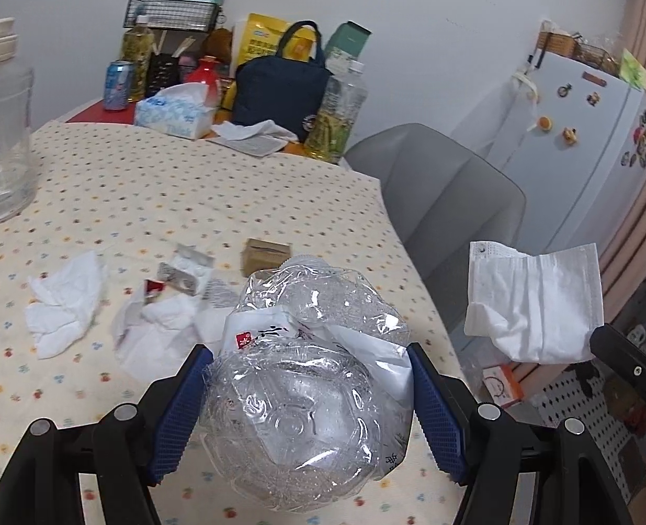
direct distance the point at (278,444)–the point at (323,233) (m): 0.362
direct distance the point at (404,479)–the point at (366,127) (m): 1.089
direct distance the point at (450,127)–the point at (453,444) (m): 1.294
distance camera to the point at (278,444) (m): 0.089
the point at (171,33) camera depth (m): 0.636
